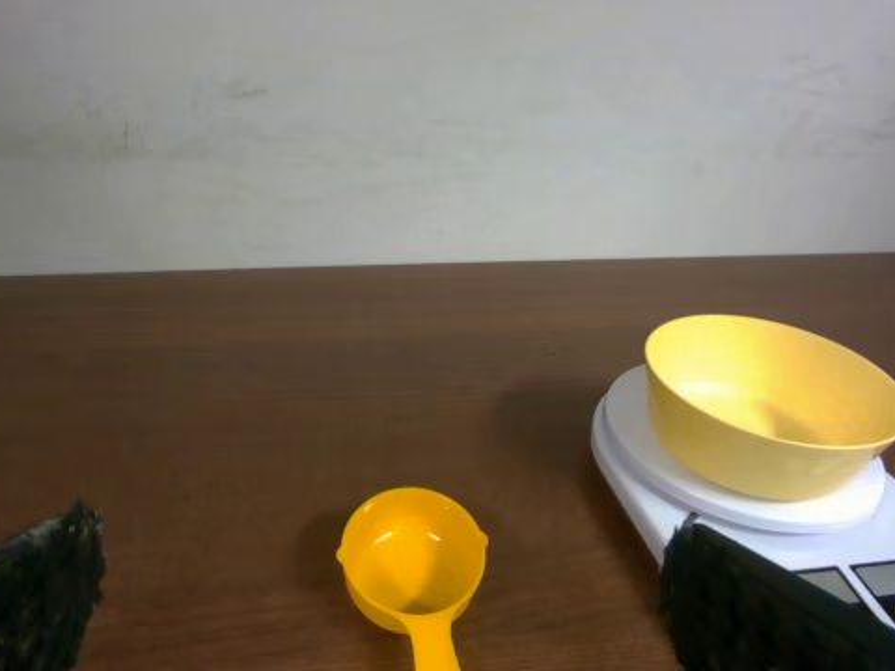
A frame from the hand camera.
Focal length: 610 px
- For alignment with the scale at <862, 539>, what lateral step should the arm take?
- right 22.9 cm
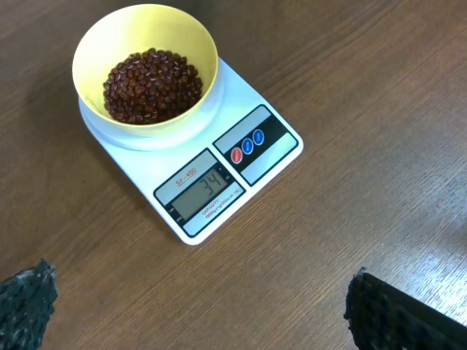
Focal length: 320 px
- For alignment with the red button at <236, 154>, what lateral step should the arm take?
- right 3.0 cm
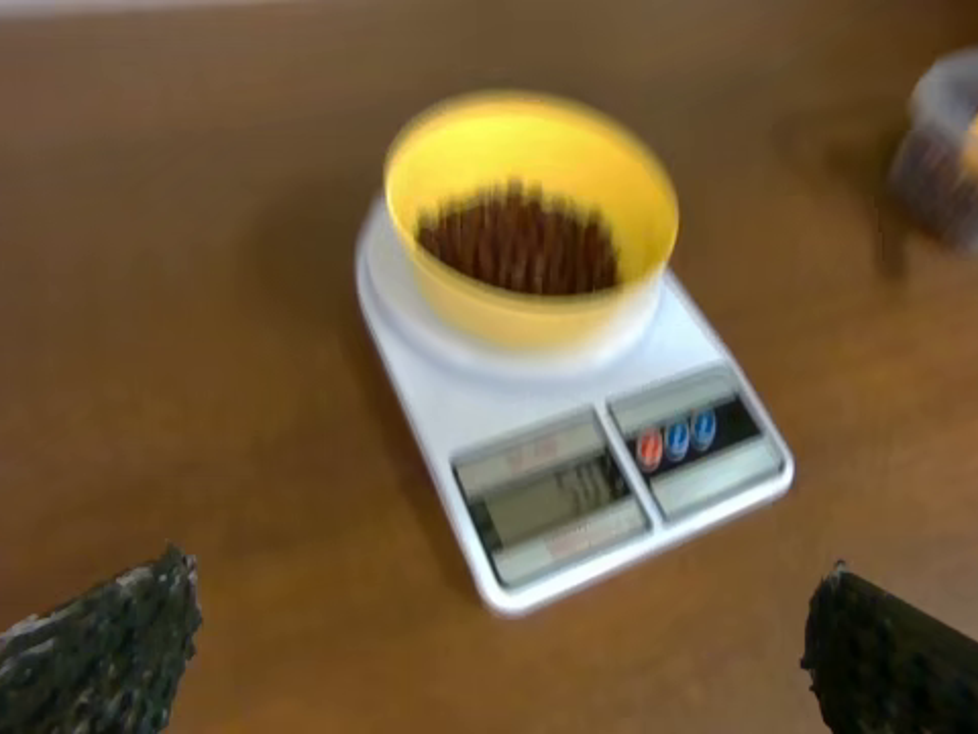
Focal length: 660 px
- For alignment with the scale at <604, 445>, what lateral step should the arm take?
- right 3.9 cm
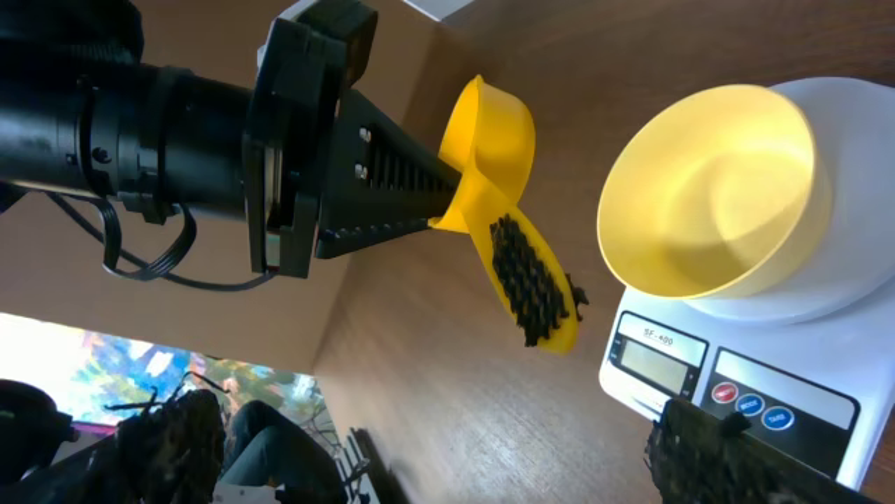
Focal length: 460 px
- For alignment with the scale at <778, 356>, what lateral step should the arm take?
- right 17.5 cm
